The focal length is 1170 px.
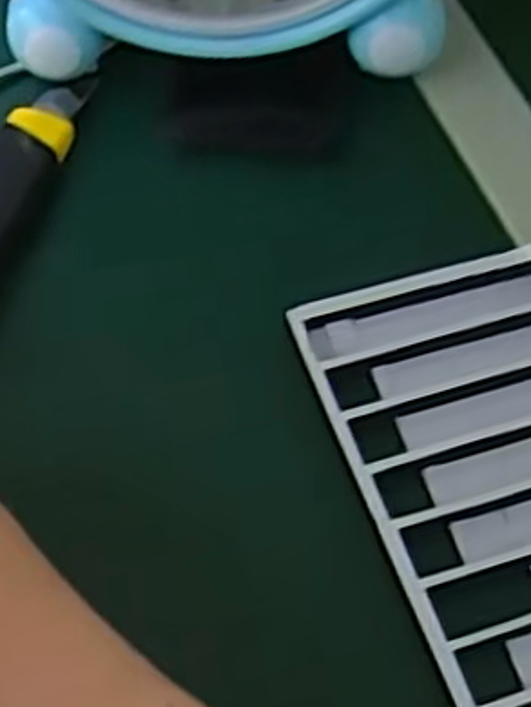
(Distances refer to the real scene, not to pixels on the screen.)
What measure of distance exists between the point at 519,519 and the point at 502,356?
0.223 ft

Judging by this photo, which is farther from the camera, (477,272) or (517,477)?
(477,272)

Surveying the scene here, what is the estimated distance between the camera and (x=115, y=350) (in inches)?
18.35

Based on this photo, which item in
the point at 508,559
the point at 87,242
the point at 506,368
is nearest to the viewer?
the point at 508,559

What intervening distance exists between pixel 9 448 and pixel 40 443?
1.2cm

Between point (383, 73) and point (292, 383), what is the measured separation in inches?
6.28

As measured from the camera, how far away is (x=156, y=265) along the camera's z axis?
19.16 inches

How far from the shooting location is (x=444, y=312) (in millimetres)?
462

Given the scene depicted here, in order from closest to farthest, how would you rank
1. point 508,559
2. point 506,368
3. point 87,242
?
1. point 508,559
2. point 506,368
3. point 87,242

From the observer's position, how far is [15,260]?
49.3 cm

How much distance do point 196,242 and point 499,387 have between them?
5.49 inches

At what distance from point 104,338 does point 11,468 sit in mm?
64

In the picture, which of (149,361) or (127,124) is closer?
(149,361)

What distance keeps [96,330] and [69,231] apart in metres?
0.055

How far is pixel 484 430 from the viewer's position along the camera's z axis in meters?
0.434

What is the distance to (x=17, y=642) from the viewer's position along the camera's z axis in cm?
31.2

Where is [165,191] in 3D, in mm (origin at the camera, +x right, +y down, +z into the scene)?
(-43, -70, 508)

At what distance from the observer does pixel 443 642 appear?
1.267ft

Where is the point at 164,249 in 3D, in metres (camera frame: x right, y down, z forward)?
(-0.043, -0.044, 0.491)

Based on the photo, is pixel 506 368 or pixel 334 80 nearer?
pixel 506 368

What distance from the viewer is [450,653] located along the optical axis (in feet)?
1.261

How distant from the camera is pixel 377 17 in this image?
1.663 ft

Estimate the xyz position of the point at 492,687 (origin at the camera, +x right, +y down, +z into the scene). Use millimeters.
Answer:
(73, 108, 377)
